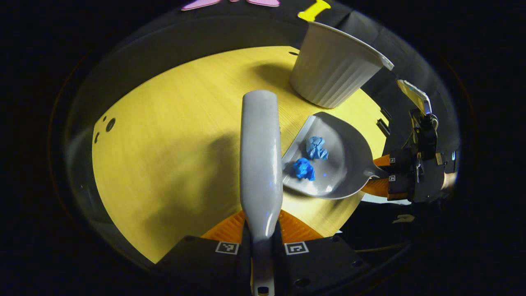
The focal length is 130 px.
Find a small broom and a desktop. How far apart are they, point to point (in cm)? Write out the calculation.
Small broom: at (260, 156), depth ≈ 9.9 cm
Desktop: at (172, 148), depth ≈ 20.3 cm
Gap in the image plane ≈ 16.5 cm
Depth gap = 20.3 − 9.9 = 10.4 cm
Distance = √(gap in the image plane² + depth gap²) = √(16.5² + 10.4²) = 19.5 cm
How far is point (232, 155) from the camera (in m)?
0.218
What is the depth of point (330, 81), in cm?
20.5
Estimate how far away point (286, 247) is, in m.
0.061
